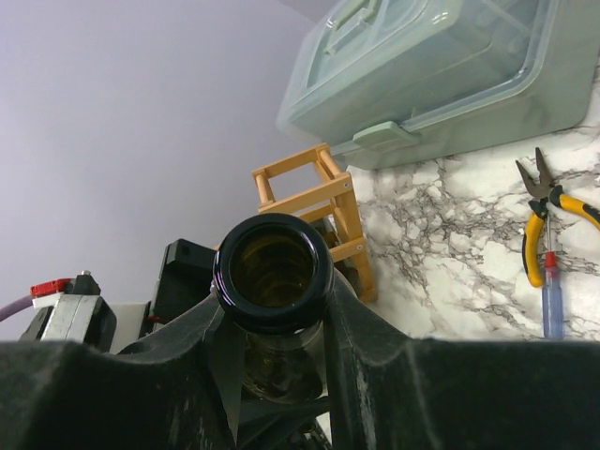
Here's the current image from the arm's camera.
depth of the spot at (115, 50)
67.1 centimeters

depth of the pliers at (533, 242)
37.9 centimeters

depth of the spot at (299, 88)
60.3 centimeters

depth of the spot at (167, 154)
73.1 centimeters

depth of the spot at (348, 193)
48.3 centimeters

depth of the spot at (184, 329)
8.5 centimeters

